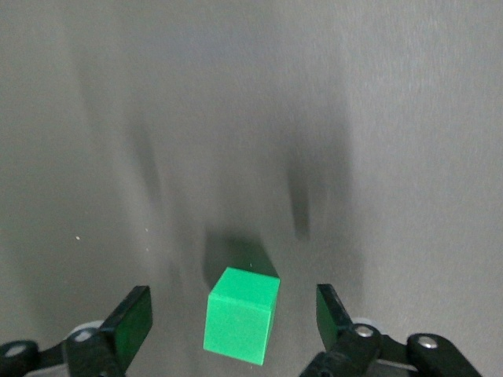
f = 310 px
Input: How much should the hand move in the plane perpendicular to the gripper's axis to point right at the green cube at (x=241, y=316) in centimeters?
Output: 0.4 cm to the right and 0.2 cm down.
